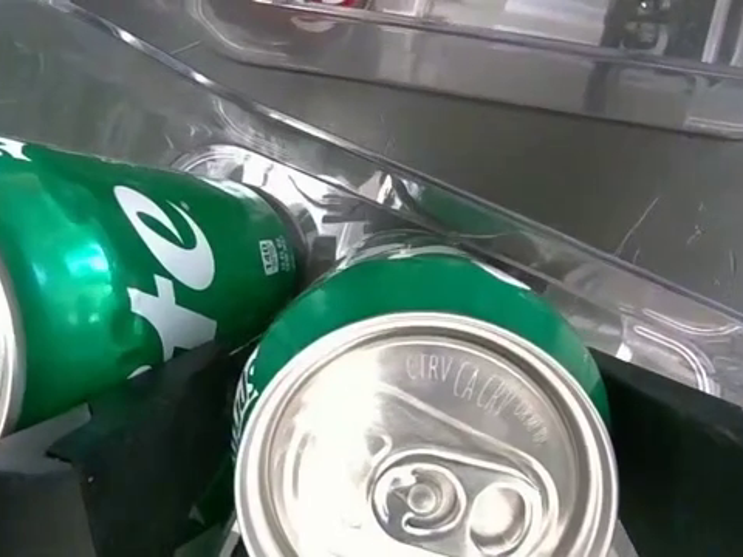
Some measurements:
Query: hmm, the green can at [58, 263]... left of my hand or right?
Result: left
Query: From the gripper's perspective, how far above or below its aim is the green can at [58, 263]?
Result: 3.2 centimeters up
